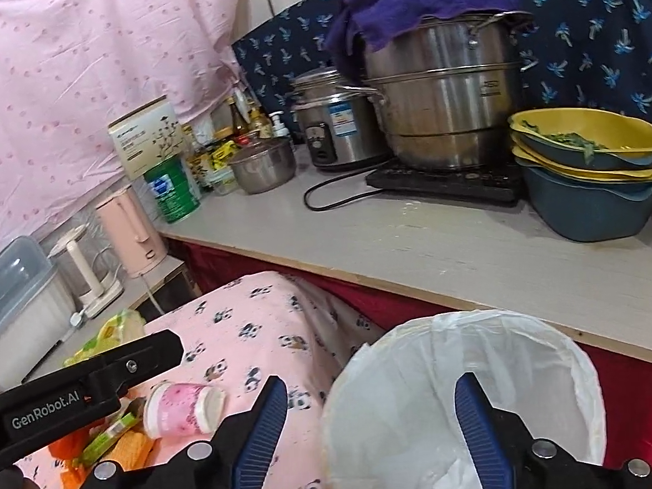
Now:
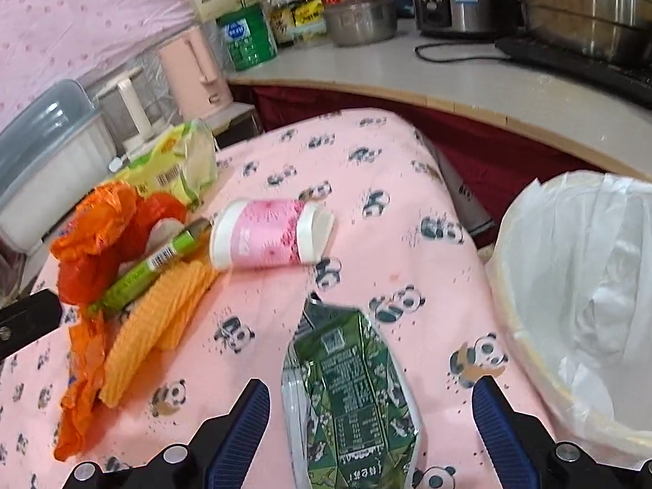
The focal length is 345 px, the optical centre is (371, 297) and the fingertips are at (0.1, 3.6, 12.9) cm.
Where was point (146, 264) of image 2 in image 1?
[107, 433]
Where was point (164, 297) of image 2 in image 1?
[123, 455]
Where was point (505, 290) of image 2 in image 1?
[326, 449]
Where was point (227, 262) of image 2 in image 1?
[157, 434]
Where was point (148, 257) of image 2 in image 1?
[107, 428]
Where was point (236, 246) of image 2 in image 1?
[160, 424]
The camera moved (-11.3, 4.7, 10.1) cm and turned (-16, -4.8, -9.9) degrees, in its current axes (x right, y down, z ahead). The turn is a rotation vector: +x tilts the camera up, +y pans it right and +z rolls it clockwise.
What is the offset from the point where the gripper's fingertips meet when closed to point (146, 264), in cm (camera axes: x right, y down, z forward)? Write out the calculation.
In image 1: (107, 433)
Lens distortion: too large to triangulate
Depth by eye ≈ 25.5 cm
Right of the camera ≈ -19.7 cm
Down from the camera ≈ -2.9 cm
From the fingertips = (right, down, depth) − fingertips = (-19.7, -2.9, 25.5) − (0.1, 3.6, 12.9) = (-19.8, -6.5, 12.6) cm
Between the fingers? no
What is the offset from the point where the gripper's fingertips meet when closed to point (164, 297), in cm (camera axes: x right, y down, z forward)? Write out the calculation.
In image 1: (123, 455)
Lens distortion: too large to triangulate
Depth by eye ≈ 24.0 cm
Right of the camera ≈ -16.5 cm
Down from the camera ≈ 0.0 cm
From the fingertips = (right, down, depth) − fingertips = (-16.5, 0.0, 24.0) − (0.1, 3.6, 12.9) = (-16.6, -3.6, 11.1) cm
Between the fingers? no
